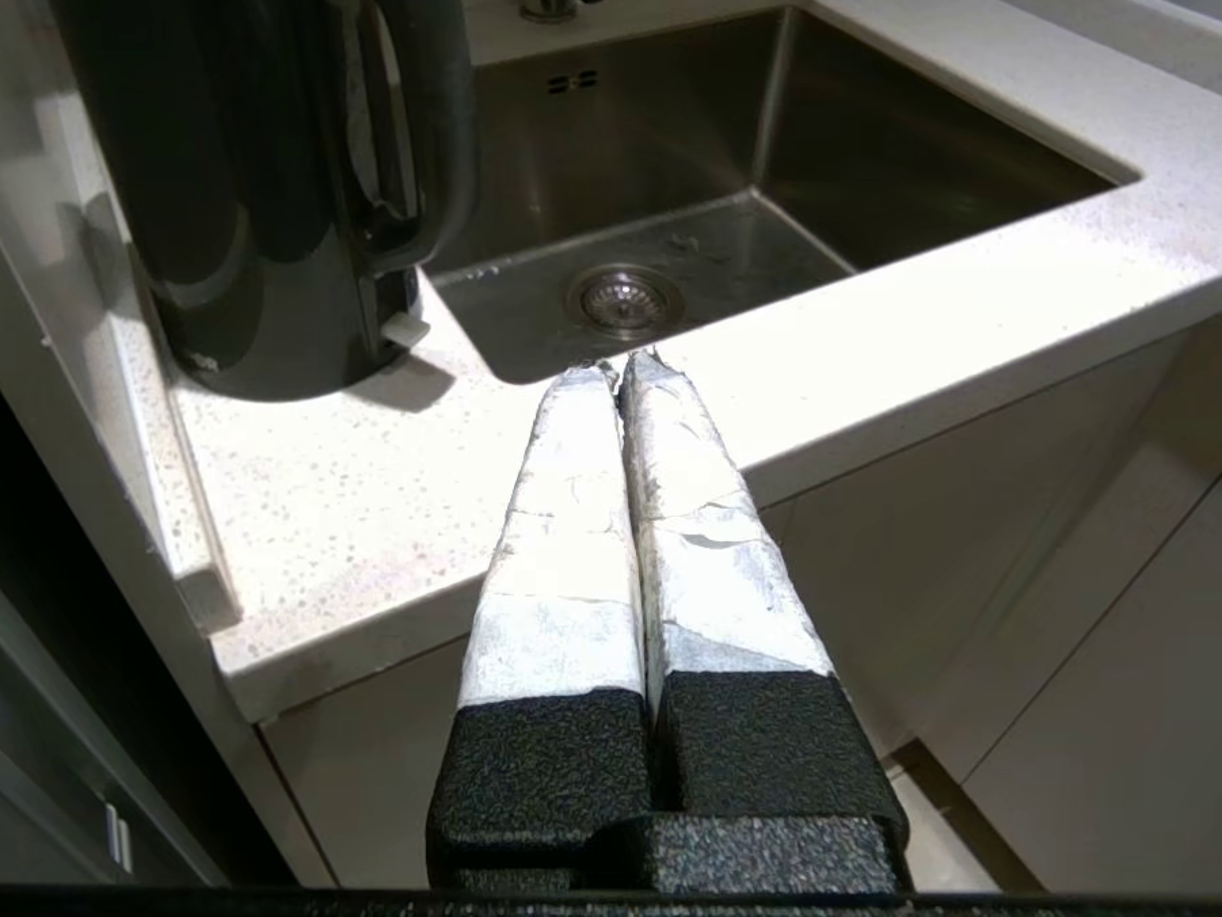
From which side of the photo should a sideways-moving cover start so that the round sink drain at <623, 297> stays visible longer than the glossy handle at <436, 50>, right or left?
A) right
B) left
B)
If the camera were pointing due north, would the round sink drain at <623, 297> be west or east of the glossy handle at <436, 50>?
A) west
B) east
B)
